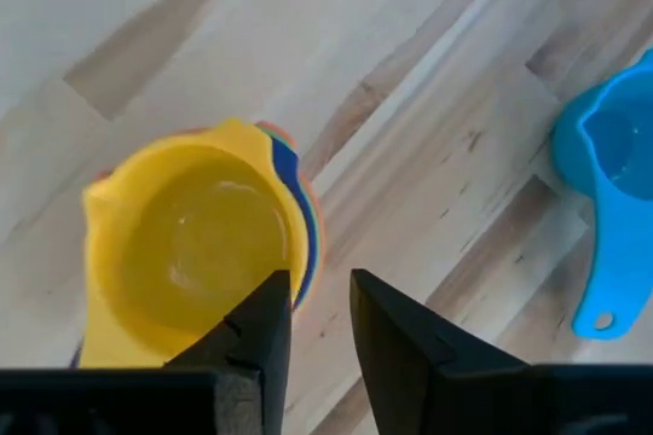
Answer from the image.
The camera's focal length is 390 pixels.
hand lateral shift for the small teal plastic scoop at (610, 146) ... right by 16.2 cm
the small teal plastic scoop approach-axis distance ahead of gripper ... 11.3 cm
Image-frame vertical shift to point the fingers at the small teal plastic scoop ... up
